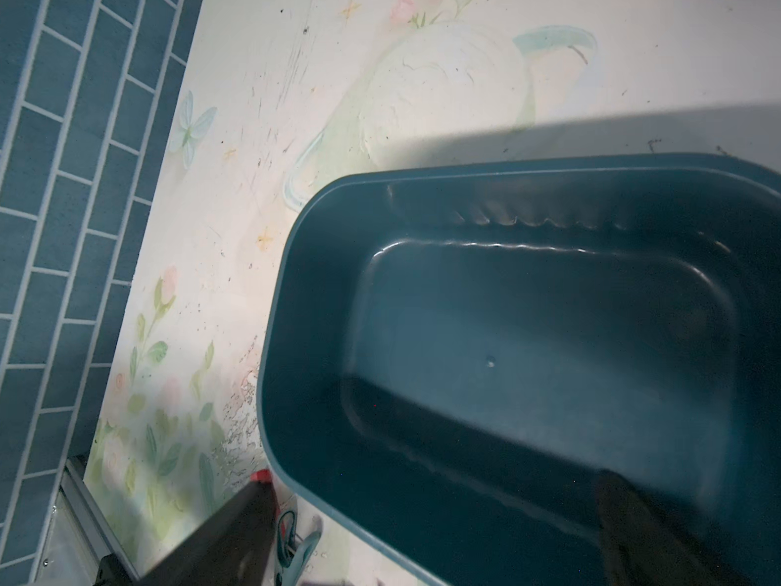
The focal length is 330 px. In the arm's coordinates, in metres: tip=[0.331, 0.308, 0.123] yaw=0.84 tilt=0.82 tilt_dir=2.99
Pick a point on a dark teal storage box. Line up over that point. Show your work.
Dark teal storage box: pixel (531, 325)
Spot straight below the gripper: (523, 434)
Gap right in the image ≈ 0.007 m
Gap up in the image ≈ 0.056 m
Image right, in the arm's axes = (cos(yaw), sin(yaw)) = (cos(0.84), sin(0.84)) = (0.667, 0.745)
Image up, in the arm's axes = (-sin(yaw), cos(yaw)) = (-0.745, 0.667)
Move = gap right * image right + gap up * image up = 0.007 * (0.667, 0.745) + 0.056 * (-0.745, 0.667) = (-0.037, 0.043) m
New position = tip + move = (0.331, 0.308) + (-0.037, 0.043) = (0.294, 0.351) m
Distance to move = sqrt((-0.037)^2 + 0.043^2) = 0.057 m
Lined up before the move (within 0.02 m)? 0.057 >= 0.02, so no
